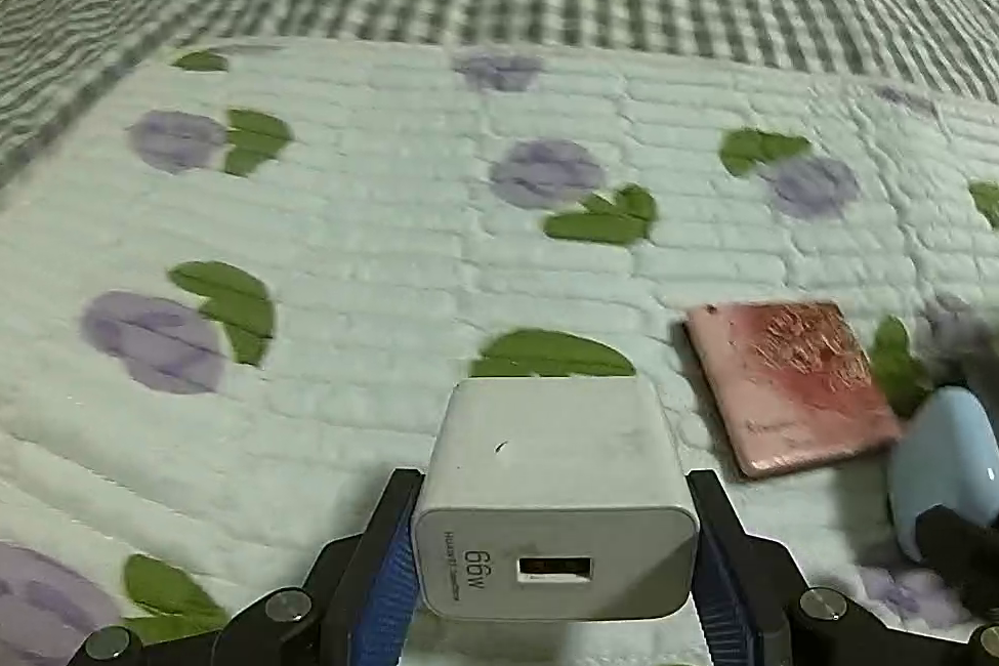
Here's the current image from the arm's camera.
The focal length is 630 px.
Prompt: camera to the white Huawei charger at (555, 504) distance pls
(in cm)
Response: 9.8 cm

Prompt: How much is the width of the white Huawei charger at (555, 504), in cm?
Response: 4.4 cm

